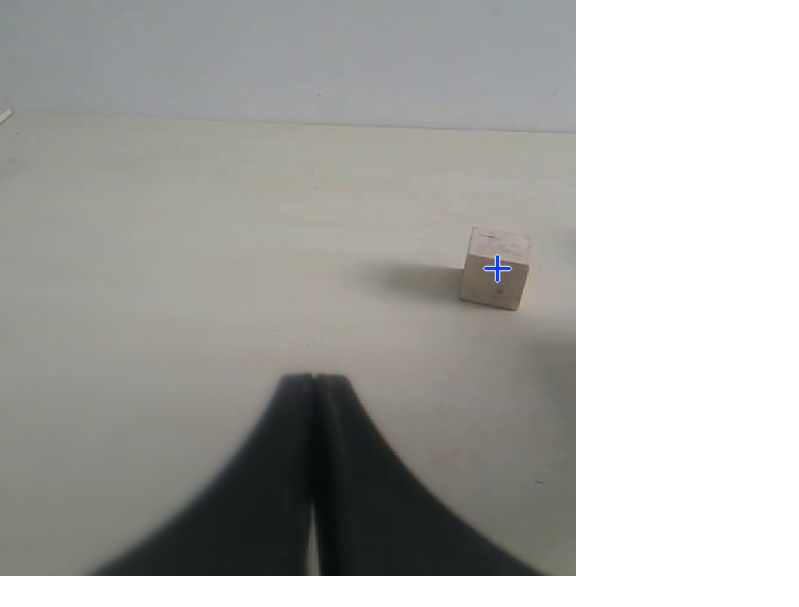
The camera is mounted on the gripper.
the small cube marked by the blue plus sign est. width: 4.0 centimeters
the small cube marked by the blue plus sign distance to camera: 39.5 centimeters
